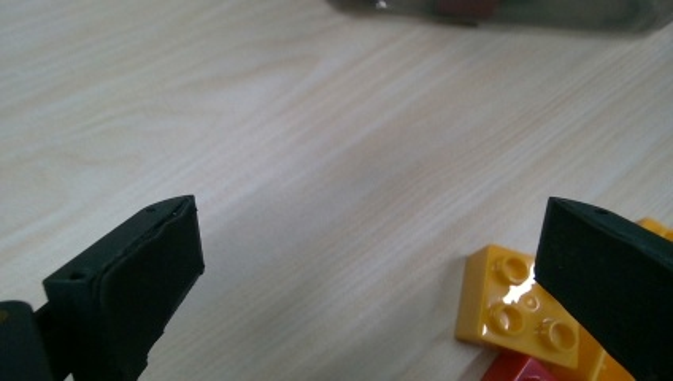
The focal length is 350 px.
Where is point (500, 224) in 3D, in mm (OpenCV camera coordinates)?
(68, 14, 143)

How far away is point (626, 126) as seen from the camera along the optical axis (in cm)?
16.7

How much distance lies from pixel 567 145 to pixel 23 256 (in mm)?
232

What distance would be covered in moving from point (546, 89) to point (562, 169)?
4.5 cm

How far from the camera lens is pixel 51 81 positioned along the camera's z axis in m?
0.159

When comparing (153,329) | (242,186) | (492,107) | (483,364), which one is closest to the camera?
(153,329)

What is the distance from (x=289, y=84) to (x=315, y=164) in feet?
0.146

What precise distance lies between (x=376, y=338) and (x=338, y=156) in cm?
7.5

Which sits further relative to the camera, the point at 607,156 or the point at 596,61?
the point at 596,61

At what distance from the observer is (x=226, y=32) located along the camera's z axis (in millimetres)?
176

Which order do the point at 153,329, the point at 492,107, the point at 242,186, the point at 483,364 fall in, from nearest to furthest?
the point at 153,329 < the point at 483,364 < the point at 242,186 < the point at 492,107

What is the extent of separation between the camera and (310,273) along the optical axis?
13.1cm

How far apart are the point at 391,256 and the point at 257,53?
0.118 meters

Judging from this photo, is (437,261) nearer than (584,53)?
Yes

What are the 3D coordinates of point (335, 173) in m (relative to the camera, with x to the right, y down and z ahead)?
(0.000, -0.007, 0.148)

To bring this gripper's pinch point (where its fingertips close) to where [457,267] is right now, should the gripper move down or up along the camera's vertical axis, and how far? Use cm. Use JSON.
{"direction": "down", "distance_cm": 2.3}

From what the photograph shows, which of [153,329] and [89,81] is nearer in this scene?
[153,329]

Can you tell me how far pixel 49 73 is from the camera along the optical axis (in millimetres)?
160

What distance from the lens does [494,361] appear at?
0.121 metres

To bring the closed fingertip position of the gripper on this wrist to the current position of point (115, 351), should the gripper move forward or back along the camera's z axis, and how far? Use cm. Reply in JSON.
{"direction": "back", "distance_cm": 5.5}

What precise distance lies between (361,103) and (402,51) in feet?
0.135

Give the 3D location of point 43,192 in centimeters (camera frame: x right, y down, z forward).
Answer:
(-11.8, 0.1, 13.7)

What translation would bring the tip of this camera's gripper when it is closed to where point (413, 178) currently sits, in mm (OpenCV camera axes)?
(24, -13, 36)

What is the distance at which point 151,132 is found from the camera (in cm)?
15.1

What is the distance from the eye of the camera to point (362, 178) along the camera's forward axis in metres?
0.148

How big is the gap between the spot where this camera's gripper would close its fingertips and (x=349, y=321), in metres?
0.042

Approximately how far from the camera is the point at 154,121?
153 millimetres
